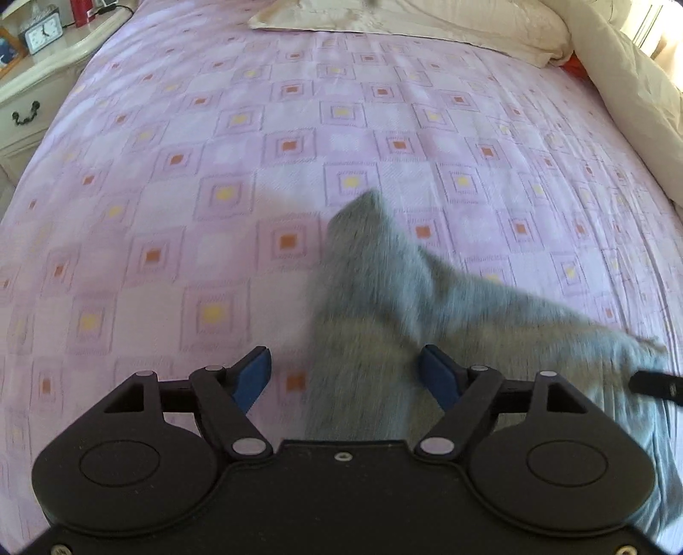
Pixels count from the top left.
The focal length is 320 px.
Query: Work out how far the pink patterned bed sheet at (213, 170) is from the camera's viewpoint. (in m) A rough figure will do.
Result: ~0.20m
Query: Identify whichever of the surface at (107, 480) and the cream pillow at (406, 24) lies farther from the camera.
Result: the cream pillow at (406, 24)
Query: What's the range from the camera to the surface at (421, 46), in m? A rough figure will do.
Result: ~0.34m
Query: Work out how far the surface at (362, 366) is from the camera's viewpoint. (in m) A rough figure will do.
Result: ~0.14m
